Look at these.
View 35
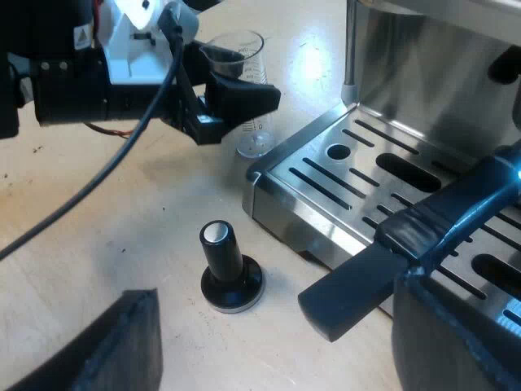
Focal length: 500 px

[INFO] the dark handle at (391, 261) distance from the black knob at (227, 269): 0.178 metres
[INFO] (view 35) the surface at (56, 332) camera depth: 0.398 metres
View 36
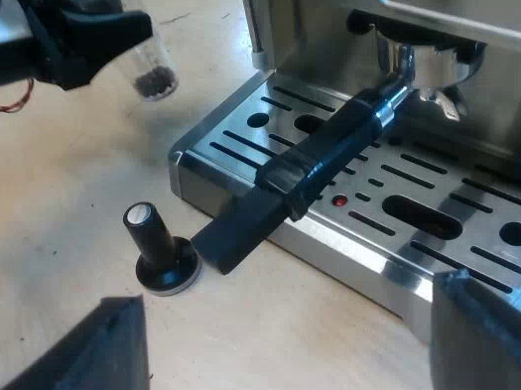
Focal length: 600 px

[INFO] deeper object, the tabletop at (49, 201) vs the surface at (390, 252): The tabletop at (49, 201)
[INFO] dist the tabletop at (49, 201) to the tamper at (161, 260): 0.173 metres
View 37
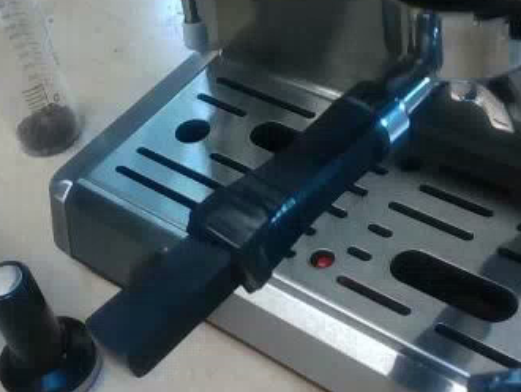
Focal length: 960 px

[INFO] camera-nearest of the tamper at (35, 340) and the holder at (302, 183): The holder
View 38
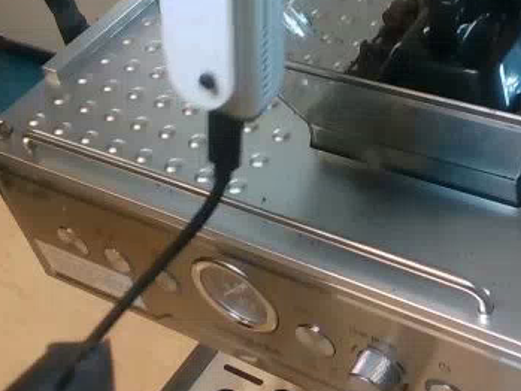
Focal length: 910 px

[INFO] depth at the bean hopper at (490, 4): 0.379 metres
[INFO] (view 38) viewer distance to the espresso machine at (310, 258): 0.355 metres
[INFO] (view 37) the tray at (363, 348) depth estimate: 0.390 metres
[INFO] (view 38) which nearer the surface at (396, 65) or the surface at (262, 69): The surface at (262, 69)
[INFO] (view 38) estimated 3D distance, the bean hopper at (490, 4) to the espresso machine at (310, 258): 0.133 metres
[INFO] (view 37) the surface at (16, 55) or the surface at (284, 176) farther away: The surface at (16, 55)
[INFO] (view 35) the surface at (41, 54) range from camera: 0.316 metres
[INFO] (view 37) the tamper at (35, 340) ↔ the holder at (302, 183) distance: 0.192 metres
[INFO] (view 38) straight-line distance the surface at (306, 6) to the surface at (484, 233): 0.130 metres
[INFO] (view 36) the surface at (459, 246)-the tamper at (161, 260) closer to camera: The surface at (459, 246)
